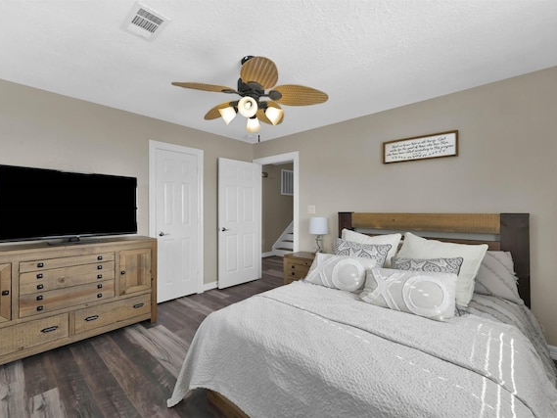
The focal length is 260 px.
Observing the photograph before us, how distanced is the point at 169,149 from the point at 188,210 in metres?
0.90

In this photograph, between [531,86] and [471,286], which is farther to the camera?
[531,86]

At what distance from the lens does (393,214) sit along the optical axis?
9.66 ft

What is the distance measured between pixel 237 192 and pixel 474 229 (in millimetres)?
3169

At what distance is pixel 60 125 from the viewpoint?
2.67m

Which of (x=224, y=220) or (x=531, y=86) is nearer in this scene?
(x=531, y=86)

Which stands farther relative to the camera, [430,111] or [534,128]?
[430,111]

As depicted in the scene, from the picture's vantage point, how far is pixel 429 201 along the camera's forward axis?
2769mm

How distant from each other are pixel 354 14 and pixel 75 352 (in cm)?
345

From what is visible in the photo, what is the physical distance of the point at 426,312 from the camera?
1.61 metres

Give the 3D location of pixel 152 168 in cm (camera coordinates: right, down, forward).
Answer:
(-166, -53, 334)

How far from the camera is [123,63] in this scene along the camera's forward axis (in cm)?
211

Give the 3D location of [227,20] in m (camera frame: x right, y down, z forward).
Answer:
(-0.32, -1.19, 1.61)

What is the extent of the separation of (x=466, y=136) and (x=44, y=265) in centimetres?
409

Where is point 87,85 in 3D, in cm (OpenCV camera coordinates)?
(-188, -121, 250)

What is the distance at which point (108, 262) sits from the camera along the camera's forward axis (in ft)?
8.48

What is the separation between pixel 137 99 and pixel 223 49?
147 cm

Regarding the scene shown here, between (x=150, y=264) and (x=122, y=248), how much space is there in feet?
1.19

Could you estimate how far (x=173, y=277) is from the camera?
357 centimetres

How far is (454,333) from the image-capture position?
140cm

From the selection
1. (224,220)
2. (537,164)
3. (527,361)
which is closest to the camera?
(527,361)

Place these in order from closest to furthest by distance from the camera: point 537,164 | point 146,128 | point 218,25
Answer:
point 218,25 < point 537,164 < point 146,128

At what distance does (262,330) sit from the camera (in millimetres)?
1467
